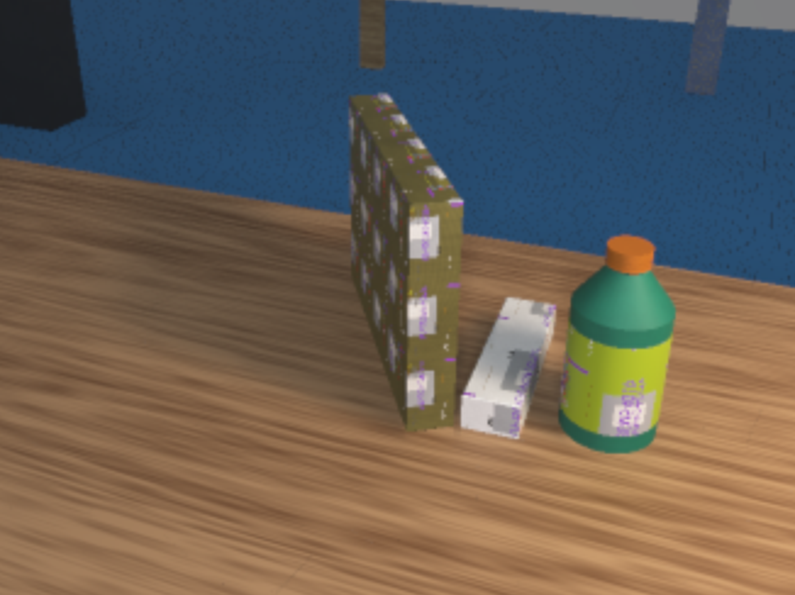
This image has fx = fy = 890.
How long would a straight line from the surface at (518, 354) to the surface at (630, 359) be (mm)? 111
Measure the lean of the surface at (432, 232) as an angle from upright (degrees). 0
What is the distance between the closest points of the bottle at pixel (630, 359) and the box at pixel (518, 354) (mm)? 22
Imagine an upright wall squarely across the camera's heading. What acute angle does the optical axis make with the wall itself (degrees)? 60
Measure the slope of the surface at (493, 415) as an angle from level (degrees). 89
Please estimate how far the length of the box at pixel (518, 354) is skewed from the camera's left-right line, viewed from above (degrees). 72
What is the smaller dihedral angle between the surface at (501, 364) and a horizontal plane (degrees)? 0
